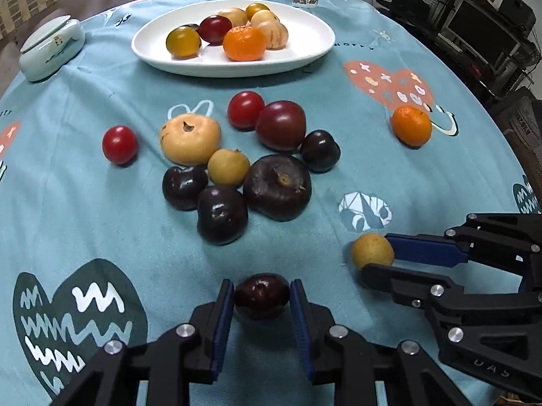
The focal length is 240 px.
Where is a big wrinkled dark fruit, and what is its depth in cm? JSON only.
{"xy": [277, 187], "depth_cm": 14.9}
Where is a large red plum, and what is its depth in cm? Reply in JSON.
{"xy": [281, 124], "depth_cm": 16.0}
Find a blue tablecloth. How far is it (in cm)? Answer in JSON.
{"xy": [65, 195], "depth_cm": 15.4}
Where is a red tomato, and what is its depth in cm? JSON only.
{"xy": [246, 110], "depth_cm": 17.3}
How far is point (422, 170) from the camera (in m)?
0.193
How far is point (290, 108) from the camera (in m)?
0.161
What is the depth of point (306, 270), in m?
0.150
